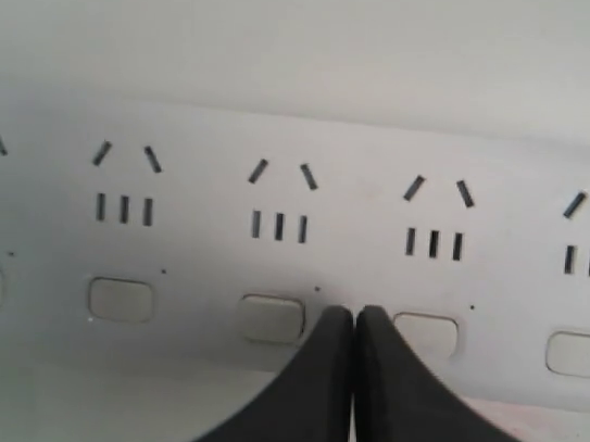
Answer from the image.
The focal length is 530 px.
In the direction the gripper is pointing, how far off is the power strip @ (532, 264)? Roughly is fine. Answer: 1 inch
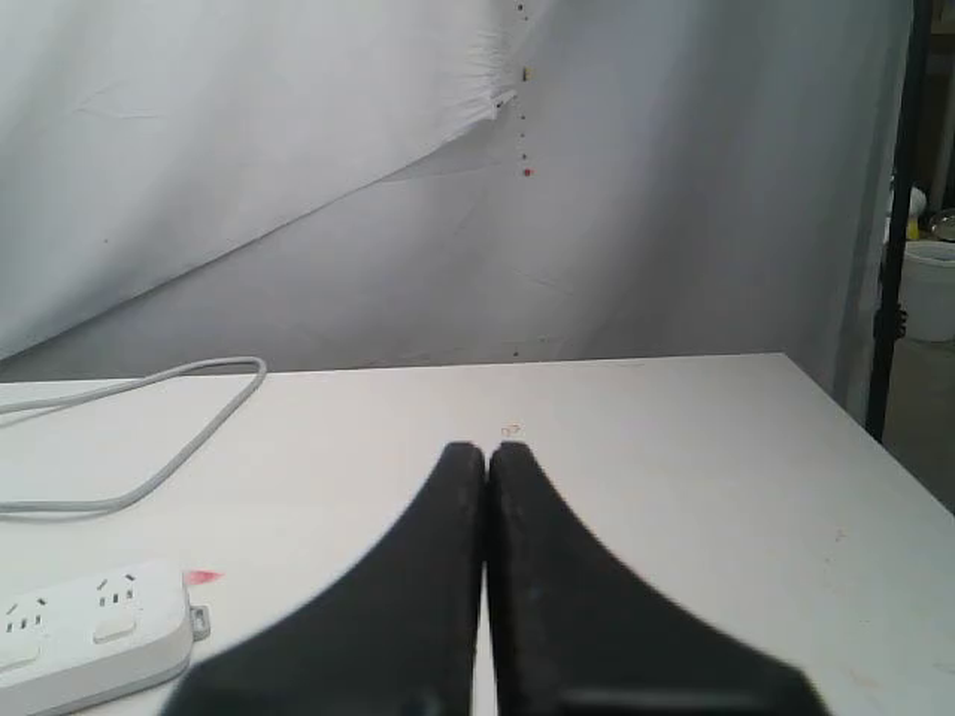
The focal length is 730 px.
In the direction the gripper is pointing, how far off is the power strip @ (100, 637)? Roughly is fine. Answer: 7 inches
